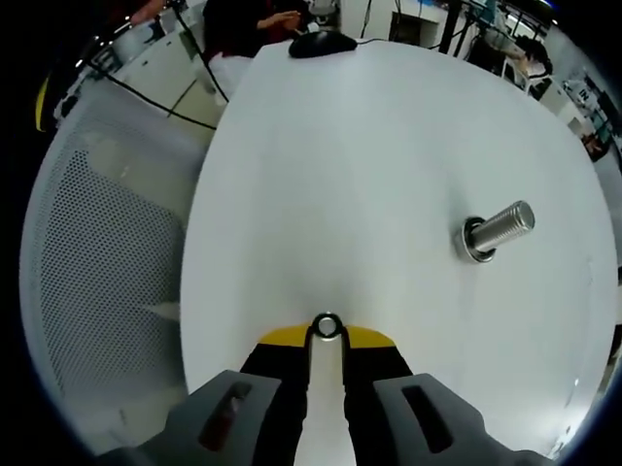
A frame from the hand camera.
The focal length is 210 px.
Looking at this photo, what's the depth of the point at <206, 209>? 6.0 inches
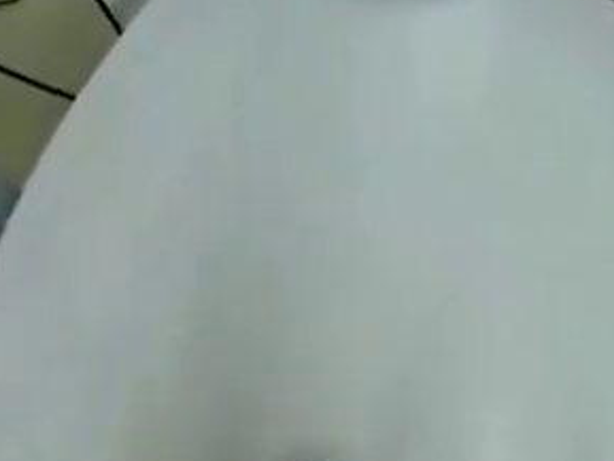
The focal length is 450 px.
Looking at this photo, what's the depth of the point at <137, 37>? 7.7 inches
